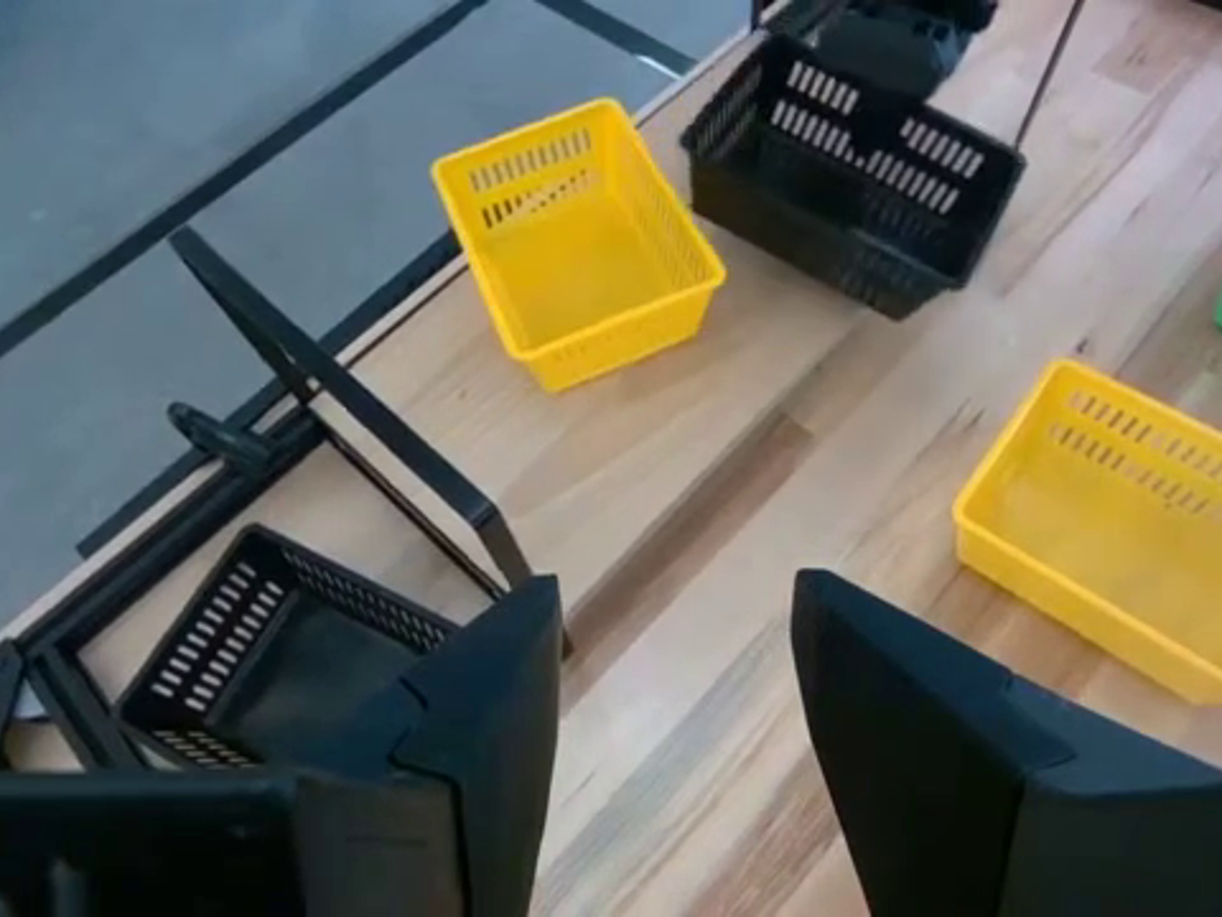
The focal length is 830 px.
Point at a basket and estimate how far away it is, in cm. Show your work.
Pixel: (859, 177)
Endpoints: (703, 108), (985, 249)
Size in the image = √((985 − 703)² + (249 − 108)²) = 315 px
Physical size ≈ 16.8 cm
Distance from the camera = focal length × physical size / size in the image = 830 × 16.8 / 315 = 44.3 cm
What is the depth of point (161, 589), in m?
0.471
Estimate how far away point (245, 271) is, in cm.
179.1
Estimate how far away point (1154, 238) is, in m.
0.512
